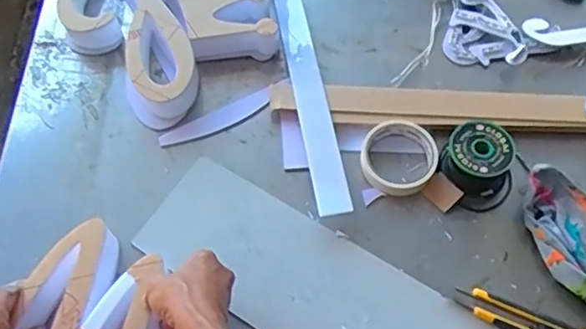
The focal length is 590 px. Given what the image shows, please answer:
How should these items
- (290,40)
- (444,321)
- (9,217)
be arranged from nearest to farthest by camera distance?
(444,321) < (9,217) < (290,40)

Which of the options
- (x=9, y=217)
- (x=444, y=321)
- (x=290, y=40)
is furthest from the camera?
(x=290, y=40)

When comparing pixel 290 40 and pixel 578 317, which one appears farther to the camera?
pixel 290 40

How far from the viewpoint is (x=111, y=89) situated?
772 mm

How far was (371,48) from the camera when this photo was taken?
821 mm

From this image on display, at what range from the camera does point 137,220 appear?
2.290ft

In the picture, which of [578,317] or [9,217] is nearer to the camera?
[578,317]

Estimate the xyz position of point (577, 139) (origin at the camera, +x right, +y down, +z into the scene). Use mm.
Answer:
(354, -32, 742)

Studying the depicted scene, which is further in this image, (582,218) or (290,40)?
(290,40)

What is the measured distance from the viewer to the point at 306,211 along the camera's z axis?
68.7 centimetres

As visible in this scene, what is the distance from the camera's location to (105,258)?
2.139ft

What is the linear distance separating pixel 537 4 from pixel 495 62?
0.393 feet

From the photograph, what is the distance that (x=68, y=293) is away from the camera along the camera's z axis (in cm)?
62.0

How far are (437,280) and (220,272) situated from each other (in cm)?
24.7

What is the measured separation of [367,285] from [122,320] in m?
0.261

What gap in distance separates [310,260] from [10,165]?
1.287ft

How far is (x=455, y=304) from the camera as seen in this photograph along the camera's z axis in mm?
640

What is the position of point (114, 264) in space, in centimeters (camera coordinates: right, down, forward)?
(-20.1, 11.2, 66.5)

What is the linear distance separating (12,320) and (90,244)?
0.106m

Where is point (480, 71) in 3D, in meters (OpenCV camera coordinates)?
(0.253, -0.126, 0.800)

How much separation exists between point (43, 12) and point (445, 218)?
23.96 inches

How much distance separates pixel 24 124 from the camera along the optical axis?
0.758 m

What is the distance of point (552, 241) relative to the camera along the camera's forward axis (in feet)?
2.140
